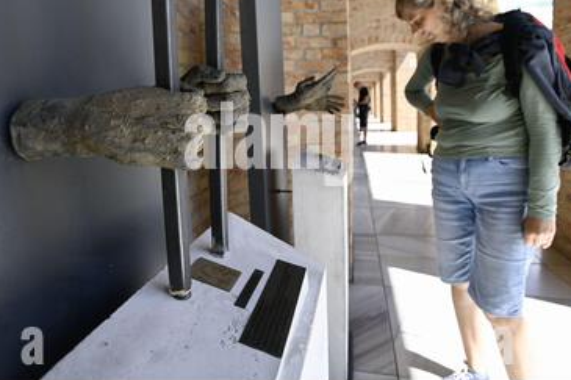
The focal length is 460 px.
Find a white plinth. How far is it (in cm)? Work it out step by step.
Location: (205, 327)
Edges: (46, 377), (324, 296)
Apparent size = √((324 − 46)² + (377 − 296)²) = 290 px
True size ≈ 69.0 cm
Distance = focal length × true size ÷ apparent size = 460 × 69.0 ÷ 290 = 109.4 cm
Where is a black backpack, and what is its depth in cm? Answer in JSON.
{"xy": [548, 80], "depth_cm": 155.8}
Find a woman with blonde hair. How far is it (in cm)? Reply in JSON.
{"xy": [481, 164], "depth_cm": 177.5}
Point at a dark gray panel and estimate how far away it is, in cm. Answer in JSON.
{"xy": [260, 64], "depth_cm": 201.3}
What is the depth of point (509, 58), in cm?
161.9
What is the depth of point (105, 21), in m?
1.350
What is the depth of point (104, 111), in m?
0.987
